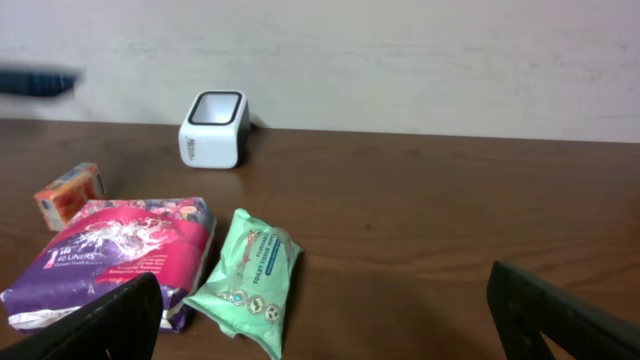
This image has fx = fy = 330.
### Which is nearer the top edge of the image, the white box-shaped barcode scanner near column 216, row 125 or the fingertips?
The white box-shaped barcode scanner near column 216, row 125

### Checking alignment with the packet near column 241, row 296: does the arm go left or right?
Left

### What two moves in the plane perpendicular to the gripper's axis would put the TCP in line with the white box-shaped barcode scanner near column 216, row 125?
Left by 14.6 cm; down by 5.2 cm

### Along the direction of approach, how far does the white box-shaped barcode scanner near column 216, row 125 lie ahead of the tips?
38.0 cm

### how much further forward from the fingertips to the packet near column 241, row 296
11.2 cm

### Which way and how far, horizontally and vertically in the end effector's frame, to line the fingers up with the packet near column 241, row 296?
Left by 5.7 cm; down by 11.0 cm

